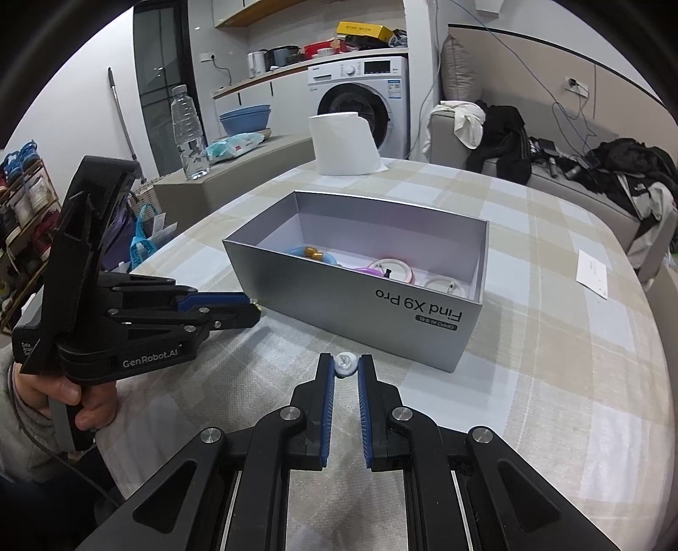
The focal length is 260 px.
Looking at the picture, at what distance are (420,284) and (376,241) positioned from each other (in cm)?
5.6

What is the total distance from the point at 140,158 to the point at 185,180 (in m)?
1.05

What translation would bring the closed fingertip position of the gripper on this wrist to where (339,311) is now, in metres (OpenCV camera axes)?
(-0.006, -0.026, 0.038)

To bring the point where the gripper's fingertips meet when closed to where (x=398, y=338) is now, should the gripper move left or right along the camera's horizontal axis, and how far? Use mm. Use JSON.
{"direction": "right", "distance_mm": 31}

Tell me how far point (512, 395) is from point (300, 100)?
184.9 centimetres

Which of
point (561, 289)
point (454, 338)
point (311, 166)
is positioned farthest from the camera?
point (311, 166)

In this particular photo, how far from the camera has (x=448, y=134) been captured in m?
0.89

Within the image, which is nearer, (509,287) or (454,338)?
(454,338)

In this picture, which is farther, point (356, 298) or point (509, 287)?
point (509, 287)

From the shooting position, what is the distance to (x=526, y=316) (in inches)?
7.20

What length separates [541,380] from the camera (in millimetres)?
139

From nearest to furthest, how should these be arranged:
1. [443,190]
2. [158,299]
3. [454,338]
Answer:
[454,338] → [158,299] → [443,190]

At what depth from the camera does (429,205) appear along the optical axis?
1.111 ft

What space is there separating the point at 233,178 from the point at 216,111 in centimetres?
211.3

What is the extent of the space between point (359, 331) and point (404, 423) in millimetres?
101

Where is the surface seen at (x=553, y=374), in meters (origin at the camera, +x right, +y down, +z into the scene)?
(0.152, 0.058, 0.140)

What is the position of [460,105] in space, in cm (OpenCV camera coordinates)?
(50.0, -82.8, 84.3)

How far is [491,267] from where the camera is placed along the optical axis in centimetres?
23.2

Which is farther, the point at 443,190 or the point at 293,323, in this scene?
the point at 443,190

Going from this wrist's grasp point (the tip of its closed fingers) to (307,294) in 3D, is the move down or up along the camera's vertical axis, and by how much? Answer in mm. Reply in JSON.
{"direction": "up", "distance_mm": 37}

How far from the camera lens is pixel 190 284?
0.25m

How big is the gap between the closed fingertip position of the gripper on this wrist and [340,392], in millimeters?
36

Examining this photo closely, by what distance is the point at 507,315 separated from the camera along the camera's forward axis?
186 mm

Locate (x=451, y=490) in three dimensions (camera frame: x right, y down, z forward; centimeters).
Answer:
(2.4, 4.6, 4.4)

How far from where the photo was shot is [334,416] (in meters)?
0.14

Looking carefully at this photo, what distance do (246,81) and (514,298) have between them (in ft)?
7.33

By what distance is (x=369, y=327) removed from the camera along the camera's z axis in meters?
0.16
